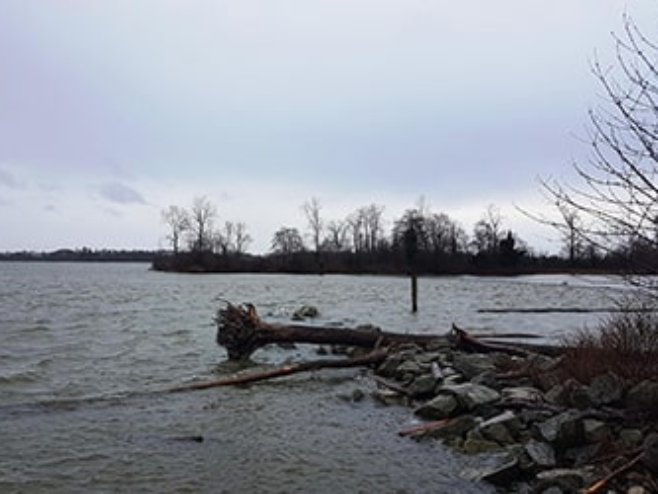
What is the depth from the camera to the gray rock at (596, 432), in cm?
803.9
